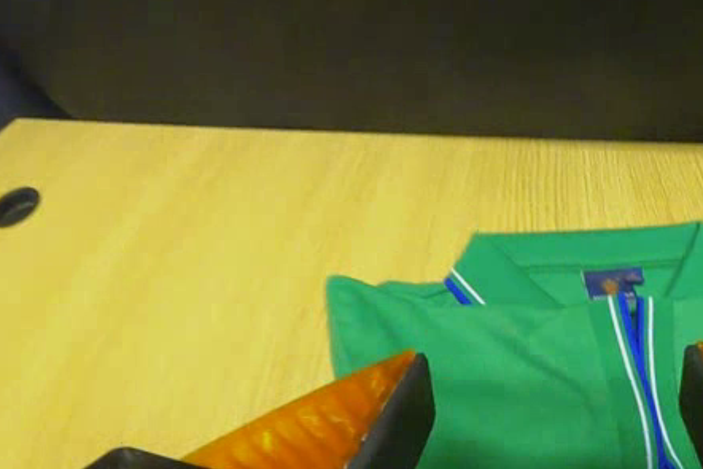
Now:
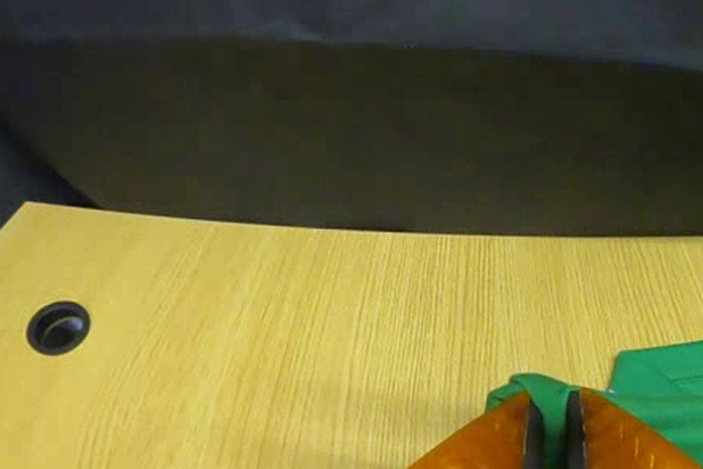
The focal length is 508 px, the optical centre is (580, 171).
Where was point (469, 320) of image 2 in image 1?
[347, 204]
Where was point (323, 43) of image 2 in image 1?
out of view
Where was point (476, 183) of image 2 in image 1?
[362, 74]
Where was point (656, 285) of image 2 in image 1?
[541, 183]
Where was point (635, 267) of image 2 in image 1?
[524, 167]
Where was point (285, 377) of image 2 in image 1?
[178, 247]
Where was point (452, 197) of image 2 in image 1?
[344, 90]
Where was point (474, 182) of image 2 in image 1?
[360, 73]
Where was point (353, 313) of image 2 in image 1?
[251, 198]
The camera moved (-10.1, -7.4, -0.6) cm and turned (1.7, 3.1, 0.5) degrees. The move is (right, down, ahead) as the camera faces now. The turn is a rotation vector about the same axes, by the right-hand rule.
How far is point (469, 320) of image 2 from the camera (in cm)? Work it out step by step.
Match in image 1: (347, 204)
Lens distortion: too large to triangulate
Estimated depth ≈ 31.2 cm
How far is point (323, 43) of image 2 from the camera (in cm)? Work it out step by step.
Match in image 1: out of view, so can't triangulate
Estimated depth ≈ 23.7 cm
